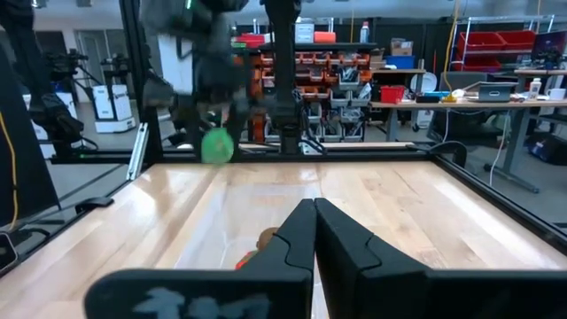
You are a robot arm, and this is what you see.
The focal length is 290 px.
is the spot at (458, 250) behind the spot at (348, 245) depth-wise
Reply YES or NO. YES
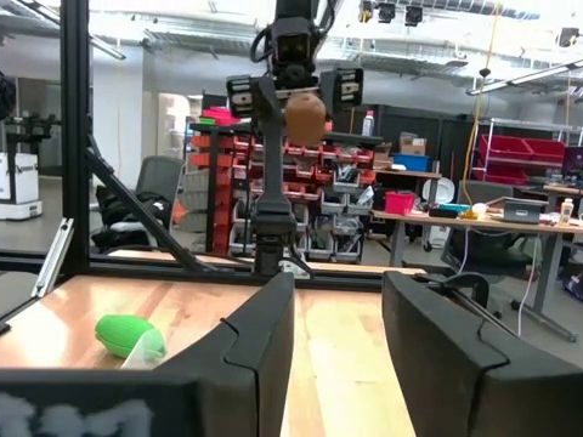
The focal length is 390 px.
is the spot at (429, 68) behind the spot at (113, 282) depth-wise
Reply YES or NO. YES
